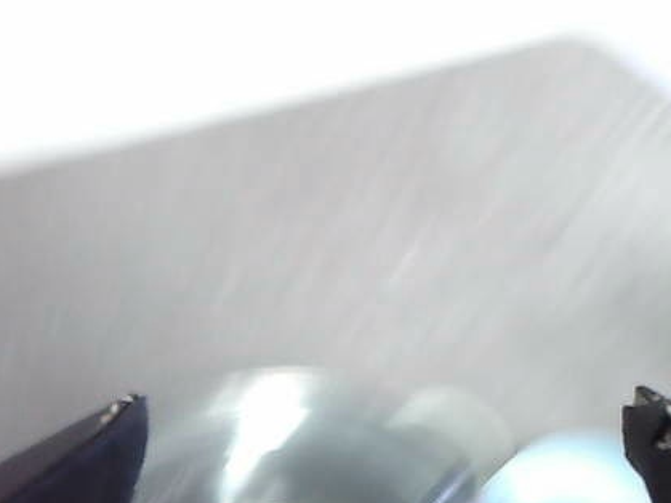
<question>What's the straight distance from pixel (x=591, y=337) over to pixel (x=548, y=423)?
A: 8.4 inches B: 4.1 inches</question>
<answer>B</answer>
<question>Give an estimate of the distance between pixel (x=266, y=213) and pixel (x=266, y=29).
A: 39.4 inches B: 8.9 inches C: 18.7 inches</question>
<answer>B</answer>
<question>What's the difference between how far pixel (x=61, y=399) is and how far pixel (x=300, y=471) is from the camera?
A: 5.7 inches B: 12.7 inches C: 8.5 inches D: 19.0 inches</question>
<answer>A</answer>
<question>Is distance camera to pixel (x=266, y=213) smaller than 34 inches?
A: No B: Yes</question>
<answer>B</answer>
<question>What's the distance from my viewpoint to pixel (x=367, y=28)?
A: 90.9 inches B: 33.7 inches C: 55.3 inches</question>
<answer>B</answer>
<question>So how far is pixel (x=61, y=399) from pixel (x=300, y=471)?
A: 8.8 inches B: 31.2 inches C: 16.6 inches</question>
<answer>A</answer>
